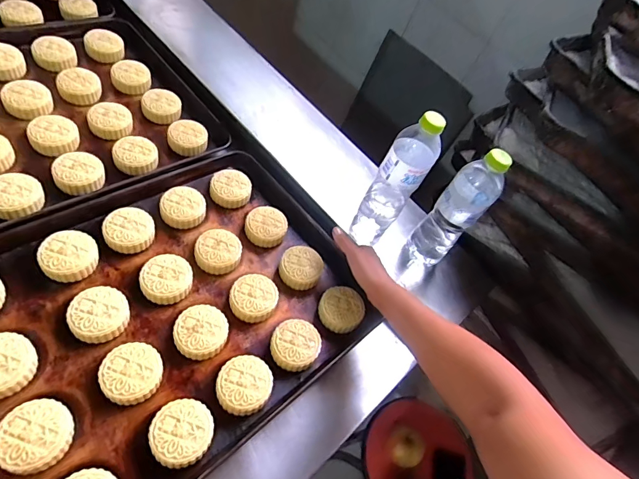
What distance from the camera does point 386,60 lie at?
1.273 metres

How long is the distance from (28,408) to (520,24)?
48.61 inches

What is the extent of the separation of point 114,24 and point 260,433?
2.685ft

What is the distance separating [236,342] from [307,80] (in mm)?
1209

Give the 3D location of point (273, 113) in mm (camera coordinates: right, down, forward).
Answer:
(-89, -244, 778)

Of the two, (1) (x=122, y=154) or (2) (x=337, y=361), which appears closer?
(2) (x=337, y=361)

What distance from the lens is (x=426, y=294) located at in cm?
66.7

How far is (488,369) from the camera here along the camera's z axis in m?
0.420

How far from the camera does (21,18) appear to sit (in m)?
0.773

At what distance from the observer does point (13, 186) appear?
1.841 ft

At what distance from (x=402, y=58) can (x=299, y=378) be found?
105.3 centimetres

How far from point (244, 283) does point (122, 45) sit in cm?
56.8

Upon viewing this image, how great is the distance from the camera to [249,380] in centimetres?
49.6

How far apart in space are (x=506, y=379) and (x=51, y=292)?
55.8cm

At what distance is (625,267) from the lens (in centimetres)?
71.2

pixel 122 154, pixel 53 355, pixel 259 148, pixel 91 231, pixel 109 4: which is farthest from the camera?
pixel 109 4

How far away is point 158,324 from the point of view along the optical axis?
538 mm

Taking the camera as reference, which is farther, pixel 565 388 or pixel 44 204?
pixel 565 388

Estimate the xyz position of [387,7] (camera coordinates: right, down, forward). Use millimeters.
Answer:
(209, -710, 1227)

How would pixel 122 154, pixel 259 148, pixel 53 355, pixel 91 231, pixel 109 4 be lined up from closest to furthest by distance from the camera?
pixel 53 355 → pixel 91 231 → pixel 122 154 → pixel 259 148 → pixel 109 4

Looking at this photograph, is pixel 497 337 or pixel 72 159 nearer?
pixel 72 159

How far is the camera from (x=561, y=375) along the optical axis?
0.864 meters

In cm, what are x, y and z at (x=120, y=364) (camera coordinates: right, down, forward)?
(-23.2, 14.6, 47.1)
